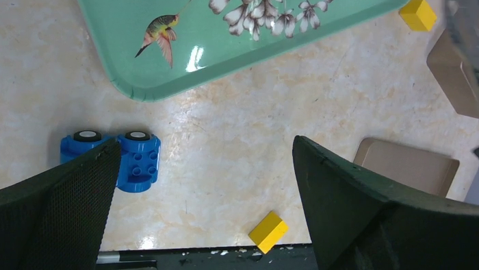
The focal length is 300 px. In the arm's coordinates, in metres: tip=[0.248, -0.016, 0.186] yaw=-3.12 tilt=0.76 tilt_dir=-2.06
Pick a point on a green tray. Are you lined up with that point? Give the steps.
Green tray: at (138, 17)
Going straight down, the gripper lands at: (137, 92)
Error right in the picture ≈ 0.005 m
Error up in the picture ≈ 0.071 m
Picture right, in the arm's axes = (cos(yaw), sin(yaw)) = (cos(-3.12), sin(-3.12)) = (-1.000, -0.022)
Picture up, in the arm's axes = (-sin(yaw), cos(yaw)) = (0.022, -1.000)
Move = error right × picture right + error up × picture up = 0.005 × (-1.000, -0.022) + 0.071 × (0.022, -1.000) = (-0.003, -0.071) m
New position = tip + move = (0.248, -0.016) + (-0.003, -0.071) = (0.245, -0.087) m
Length of the move = √((-0.003)² + (-0.071)²) = 0.071 m
Lined up (within 0.02 m)? 0.071 ≥ 0.02, so no
